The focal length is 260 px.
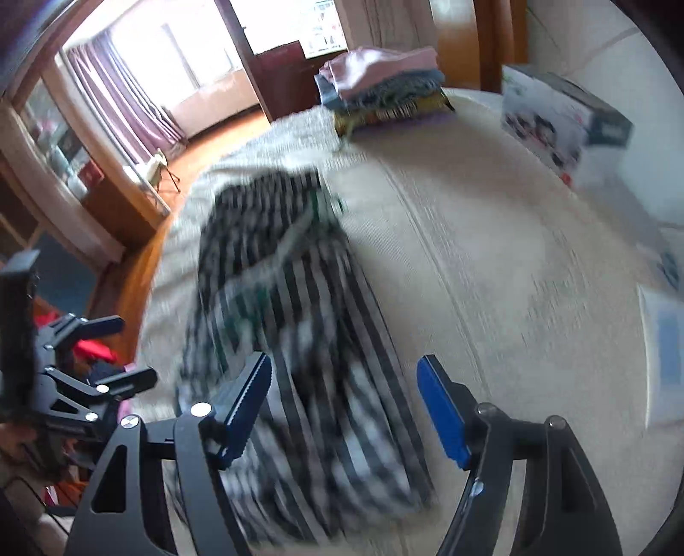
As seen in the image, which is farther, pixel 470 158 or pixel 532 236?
pixel 470 158

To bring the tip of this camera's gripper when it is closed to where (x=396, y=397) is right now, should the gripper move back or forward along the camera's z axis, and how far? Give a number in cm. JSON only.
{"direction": "forward", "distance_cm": 5.3}

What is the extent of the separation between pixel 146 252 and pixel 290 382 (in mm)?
2269

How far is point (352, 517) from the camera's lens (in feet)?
0.424

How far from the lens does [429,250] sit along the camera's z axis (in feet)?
0.804

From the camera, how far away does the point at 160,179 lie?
6.239 ft

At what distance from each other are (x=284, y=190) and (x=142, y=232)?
91.69 inches

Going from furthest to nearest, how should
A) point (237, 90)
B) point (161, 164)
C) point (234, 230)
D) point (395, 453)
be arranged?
point (237, 90) > point (161, 164) > point (234, 230) > point (395, 453)

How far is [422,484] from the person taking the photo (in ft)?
0.470

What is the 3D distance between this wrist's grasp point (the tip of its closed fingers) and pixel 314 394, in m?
0.058

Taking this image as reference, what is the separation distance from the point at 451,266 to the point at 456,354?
0.273ft

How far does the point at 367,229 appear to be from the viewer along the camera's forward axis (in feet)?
0.909

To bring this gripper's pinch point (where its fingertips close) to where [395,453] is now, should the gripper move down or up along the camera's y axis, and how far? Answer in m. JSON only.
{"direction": "down", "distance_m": 0.068}

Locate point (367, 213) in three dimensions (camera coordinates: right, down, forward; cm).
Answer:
(2.8, -8.7, 29.1)

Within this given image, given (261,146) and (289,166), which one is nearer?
(289,166)

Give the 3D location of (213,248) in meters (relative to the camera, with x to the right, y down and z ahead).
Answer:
(-0.129, -0.042, 0.242)

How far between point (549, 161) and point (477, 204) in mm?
172

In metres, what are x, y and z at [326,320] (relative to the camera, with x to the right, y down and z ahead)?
(-0.012, 0.023, 0.196)

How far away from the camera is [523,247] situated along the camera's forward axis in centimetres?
22.0

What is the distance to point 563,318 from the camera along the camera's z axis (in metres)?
0.175

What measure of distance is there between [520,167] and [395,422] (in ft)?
1.162

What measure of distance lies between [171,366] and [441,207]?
352 millimetres

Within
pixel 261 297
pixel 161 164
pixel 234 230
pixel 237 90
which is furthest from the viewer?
pixel 237 90

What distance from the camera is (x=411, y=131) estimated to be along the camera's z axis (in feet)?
1.220

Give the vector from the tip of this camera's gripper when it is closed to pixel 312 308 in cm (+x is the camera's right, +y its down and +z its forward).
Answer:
(-2.4, -2.3, 7.0)

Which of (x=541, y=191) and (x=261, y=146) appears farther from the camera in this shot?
(x=261, y=146)

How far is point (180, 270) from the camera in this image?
31.9cm
